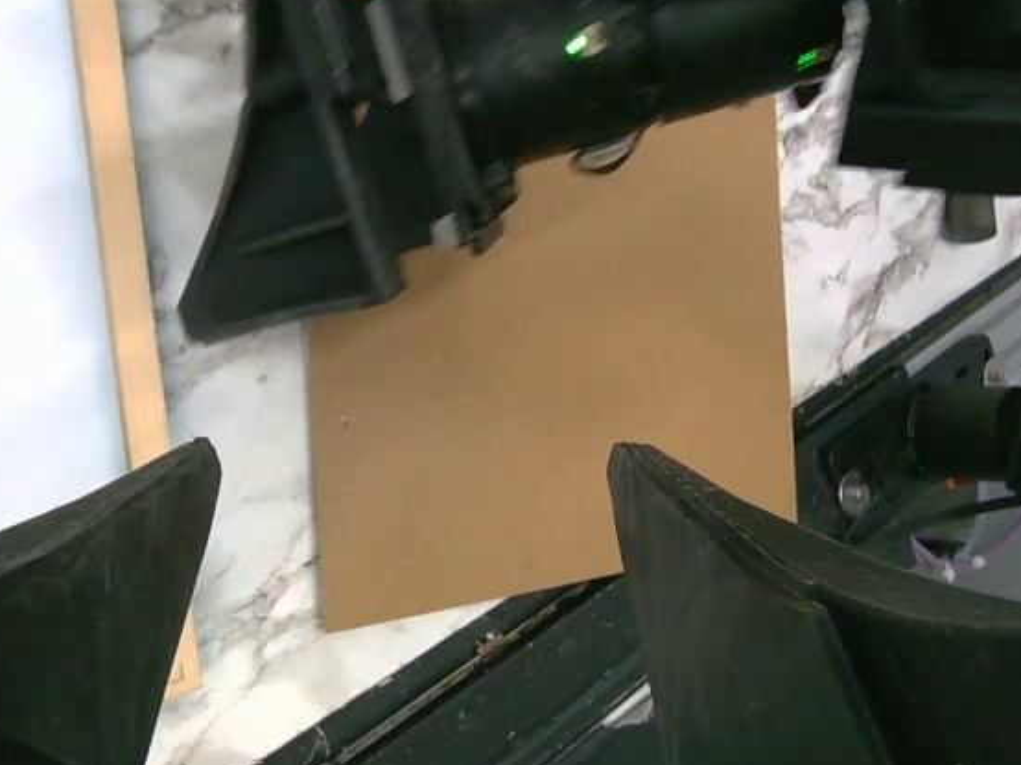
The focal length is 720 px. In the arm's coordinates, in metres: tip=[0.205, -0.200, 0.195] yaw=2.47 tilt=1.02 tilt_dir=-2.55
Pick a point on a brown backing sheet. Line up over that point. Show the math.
Brown backing sheet: pixel (621, 316)
Where the gripper would land: (249, 444)
Error right in the picture: about 0.197 m
Error up in the picture: about 0.067 m
Picture right, in the arm's axes = (cos(yaw), sin(yaw)) = (cos(2.47), sin(2.47)) = (-0.783, 0.622)
Picture up, in the arm's axes = (-sin(yaw), cos(yaw)) = (-0.622, -0.783)
Move = error right * picture right + error up * picture up = 0.197 * (-0.783, 0.622) + 0.067 * (-0.622, -0.783) = (-0.196, 0.070) m
Target = tip + move = (0.205, -0.200) + (-0.196, 0.070) = (0.009, -0.130) m
Length of the move = sqrt((-0.196)^2 + 0.070^2) = 0.208 m
Lined up to begin with (within 0.02 m)? 0.208 >= 0.02, so no
